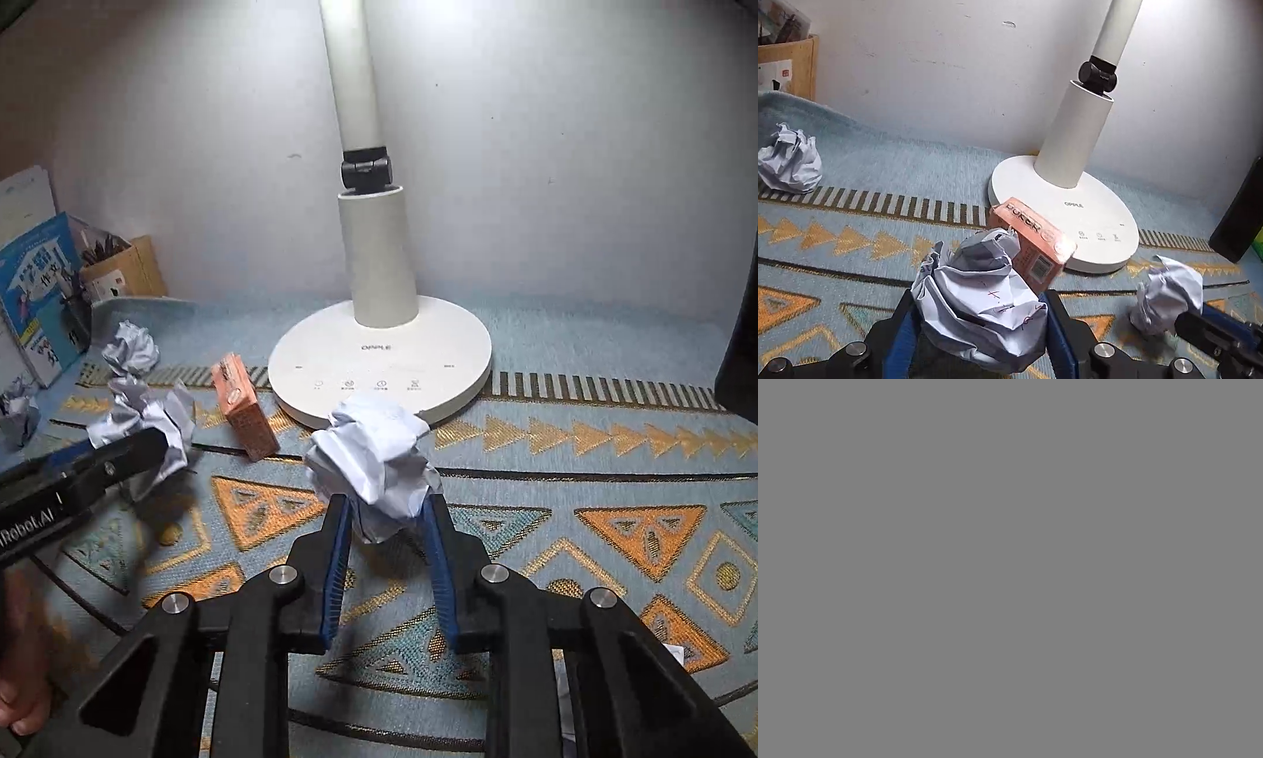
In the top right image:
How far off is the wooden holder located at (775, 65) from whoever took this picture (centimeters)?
15.7
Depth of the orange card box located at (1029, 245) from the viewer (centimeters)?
16.1
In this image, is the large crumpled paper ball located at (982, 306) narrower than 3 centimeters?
no
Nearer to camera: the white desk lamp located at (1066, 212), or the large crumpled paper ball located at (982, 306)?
large crumpled paper ball
